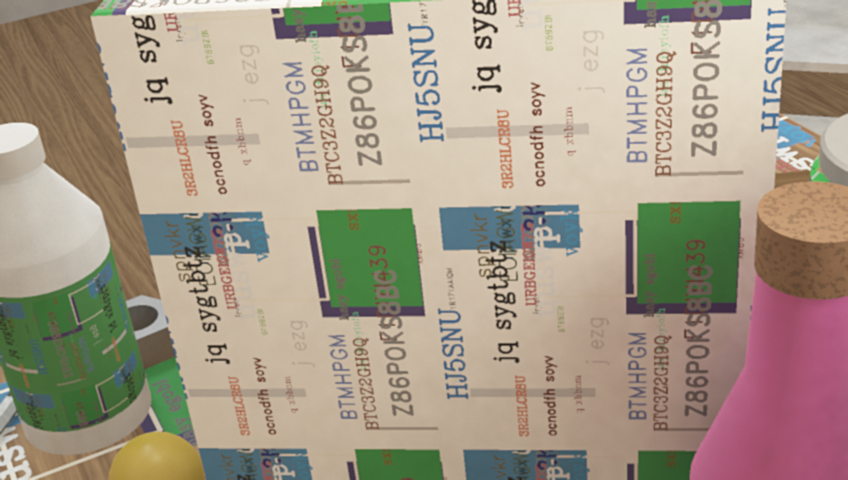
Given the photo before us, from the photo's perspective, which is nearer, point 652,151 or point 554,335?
point 652,151

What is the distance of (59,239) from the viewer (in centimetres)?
56.7

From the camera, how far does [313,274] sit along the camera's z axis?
1.260ft

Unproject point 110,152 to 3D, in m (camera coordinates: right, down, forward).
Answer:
(-0.626, -0.175, 2.498)

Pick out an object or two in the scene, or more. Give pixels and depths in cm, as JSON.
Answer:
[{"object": "bottle", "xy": [62, 309], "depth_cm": 57.8}]

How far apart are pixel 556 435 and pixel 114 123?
2.327 meters

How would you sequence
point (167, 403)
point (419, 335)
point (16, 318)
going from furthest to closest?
point (167, 403)
point (16, 318)
point (419, 335)

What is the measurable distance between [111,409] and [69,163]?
1951 millimetres

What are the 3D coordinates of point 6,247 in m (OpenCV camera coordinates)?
(-0.187, 0.003, 0.561)

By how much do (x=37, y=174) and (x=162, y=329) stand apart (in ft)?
0.437

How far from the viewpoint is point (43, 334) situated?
581 mm

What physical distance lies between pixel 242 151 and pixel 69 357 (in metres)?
0.268

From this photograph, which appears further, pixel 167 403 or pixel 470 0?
pixel 167 403

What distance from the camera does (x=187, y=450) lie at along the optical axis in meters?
0.562

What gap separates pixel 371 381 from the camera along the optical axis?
0.405 metres

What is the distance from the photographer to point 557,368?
1.290 feet

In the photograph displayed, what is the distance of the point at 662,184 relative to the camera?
0.354 m

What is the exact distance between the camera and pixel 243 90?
1.156 feet
